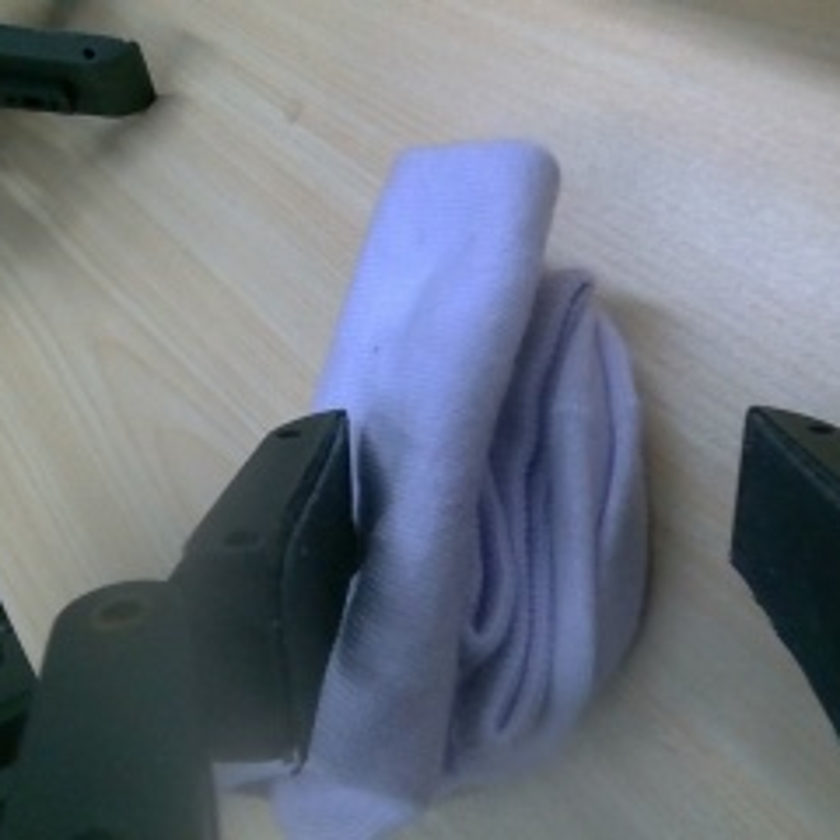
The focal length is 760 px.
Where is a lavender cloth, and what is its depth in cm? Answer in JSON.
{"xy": [477, 369], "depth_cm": 9.0}
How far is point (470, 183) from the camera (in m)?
0.10
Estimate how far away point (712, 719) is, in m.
0.11
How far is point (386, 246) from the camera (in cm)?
10.5
